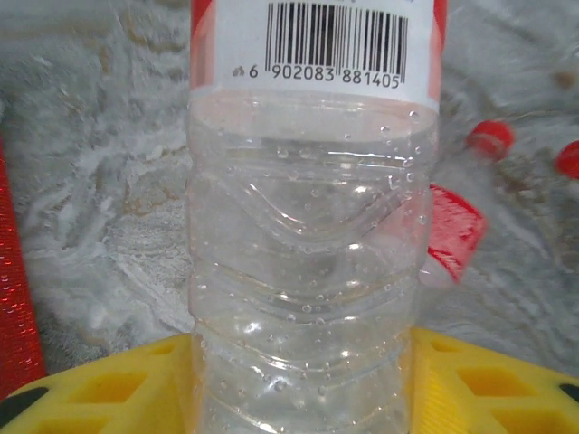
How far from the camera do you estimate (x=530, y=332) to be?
11.45 inches

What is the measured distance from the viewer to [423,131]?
8.5 cm

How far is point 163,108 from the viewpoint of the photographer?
0.857 feet

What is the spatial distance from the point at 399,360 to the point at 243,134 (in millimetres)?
65

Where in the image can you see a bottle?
(308, 262)

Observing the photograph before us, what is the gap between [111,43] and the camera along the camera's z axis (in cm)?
26.1

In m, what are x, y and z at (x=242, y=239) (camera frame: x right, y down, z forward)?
(-0.012, 0.005, 0.083)

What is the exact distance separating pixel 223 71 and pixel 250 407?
0.245ft

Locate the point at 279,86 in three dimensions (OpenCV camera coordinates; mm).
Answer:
(-3, -28, 76)

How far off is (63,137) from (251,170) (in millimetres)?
226

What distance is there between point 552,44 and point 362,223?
1.279 feet

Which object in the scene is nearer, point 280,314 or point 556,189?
point 280,314

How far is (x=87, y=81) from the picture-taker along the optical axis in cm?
25.4

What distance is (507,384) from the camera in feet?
0.221

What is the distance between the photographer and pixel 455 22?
0.324 meters

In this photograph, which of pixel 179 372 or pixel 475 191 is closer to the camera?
pixel 179 372

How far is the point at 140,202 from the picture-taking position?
24.8 cm

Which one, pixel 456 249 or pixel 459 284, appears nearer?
pixel 456 249
